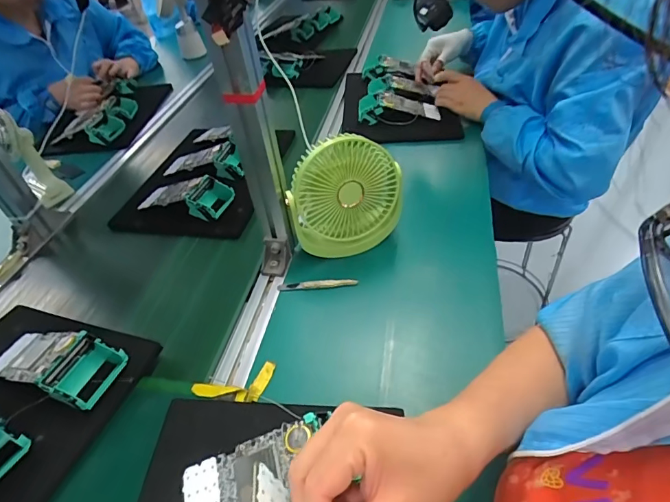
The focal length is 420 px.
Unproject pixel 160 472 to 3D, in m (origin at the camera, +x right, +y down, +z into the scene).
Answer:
(-0.166, 0.211, 0.402)

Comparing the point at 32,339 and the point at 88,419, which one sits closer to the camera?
the point at 88,419

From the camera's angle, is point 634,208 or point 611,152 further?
point 634,208

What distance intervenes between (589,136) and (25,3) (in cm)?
136.1

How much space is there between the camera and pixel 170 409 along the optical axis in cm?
44.3

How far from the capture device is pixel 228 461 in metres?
0.395

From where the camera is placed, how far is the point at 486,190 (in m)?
1.020

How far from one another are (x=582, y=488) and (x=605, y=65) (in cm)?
66.7

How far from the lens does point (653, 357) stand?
0.253 m

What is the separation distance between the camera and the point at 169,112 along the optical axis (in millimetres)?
1217

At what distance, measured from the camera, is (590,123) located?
700 millimetres

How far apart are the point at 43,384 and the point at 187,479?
0.189m

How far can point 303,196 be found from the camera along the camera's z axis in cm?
57.4

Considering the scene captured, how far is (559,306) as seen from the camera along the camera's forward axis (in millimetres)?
402

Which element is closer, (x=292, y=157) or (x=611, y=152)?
(x=611, y=152)

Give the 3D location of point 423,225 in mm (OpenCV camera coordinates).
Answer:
(241, -68, 1151)

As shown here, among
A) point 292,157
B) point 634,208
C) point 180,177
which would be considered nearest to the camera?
point 180,177

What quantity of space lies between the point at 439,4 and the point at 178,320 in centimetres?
72.7

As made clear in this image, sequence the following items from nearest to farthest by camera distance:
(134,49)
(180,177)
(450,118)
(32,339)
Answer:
(32,339), (180,177), (450,118), (134,49)

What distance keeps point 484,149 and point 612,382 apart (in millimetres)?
681

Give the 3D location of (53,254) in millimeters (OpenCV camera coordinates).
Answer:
(-495, 7, 742)

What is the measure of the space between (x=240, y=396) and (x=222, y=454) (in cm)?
7.6

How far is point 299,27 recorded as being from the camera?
4.308 feet
